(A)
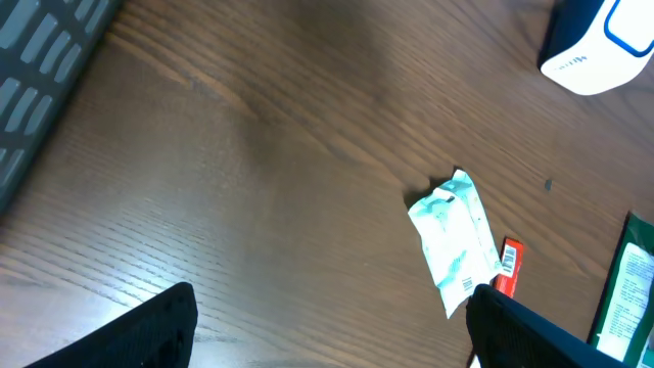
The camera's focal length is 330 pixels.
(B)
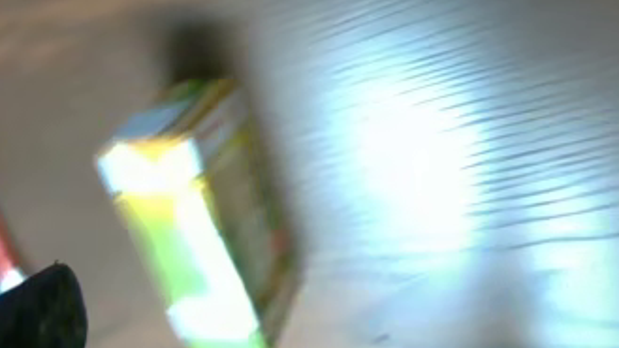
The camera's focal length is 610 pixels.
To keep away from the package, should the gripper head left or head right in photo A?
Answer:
left
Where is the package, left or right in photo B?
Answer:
left
